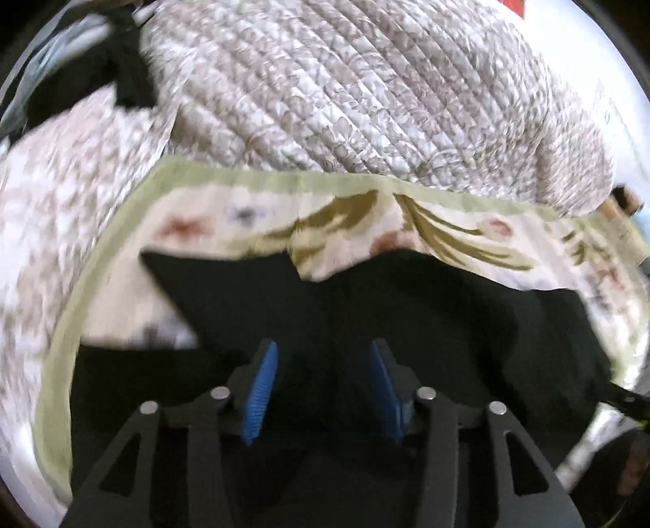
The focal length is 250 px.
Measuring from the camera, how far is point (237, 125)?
1.101ft

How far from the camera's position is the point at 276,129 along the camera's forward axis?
1.155ft

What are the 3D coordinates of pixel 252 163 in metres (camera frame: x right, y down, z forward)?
(-0.119, -0.200, 0.387)

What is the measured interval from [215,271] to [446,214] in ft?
1.127

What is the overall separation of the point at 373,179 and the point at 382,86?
185 millimetres

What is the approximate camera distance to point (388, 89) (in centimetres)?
33.7

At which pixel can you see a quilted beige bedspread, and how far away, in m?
[366,89], 0.335 m

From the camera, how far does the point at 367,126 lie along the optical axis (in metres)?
0.371

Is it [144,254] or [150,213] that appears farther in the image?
[150,213]

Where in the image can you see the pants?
(406,309)

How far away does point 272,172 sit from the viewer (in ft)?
1.229

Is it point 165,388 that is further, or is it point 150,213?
point 150,213

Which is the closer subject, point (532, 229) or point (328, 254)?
point (328, 254)

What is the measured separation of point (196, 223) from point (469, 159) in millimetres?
508

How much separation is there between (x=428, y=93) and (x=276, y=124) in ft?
0.926

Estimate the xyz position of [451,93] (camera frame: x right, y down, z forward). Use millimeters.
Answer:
(240, -343, 318)

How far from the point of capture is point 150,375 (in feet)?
0.438

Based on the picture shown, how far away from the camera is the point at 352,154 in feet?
1.291

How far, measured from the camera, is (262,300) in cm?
19.5
